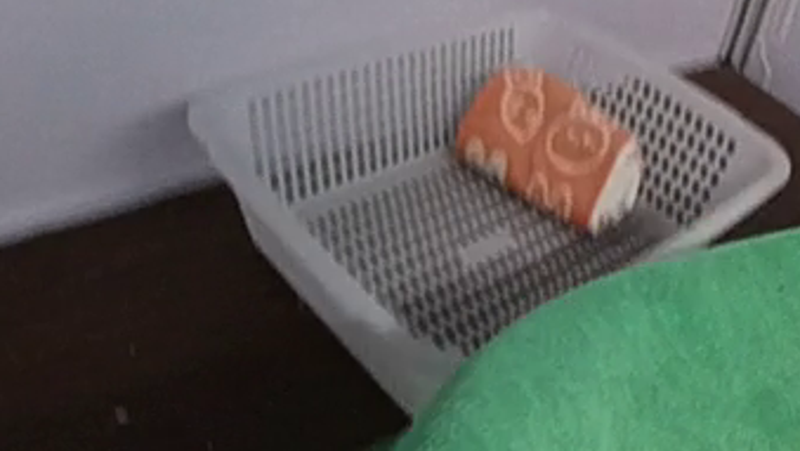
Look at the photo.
When the basket located at (x=409, y=251) is moved to the green towel located at (x=645, y=412), does it go right or left in the photo?
Answer:
Right
In the image, to move the peach-orange bunny-print towel located at (x=529, y=133) to the basket located at (x=409, y=251), is the direction down or up?
Answer:
Down
Thinking about the basket located at (x=409, y=251), would the green towel located at (x=645, y=412) need to go farther away from the camera or closer to the camera to end up in the same spot?
Answer:
Farther
To get to the peach-orange bunny-print towel located at (x=529, y=133), which way along the depth axis does the green towel located at (x=645, y=412) move, closer to the camera or farther from it?
Answer:
Farther
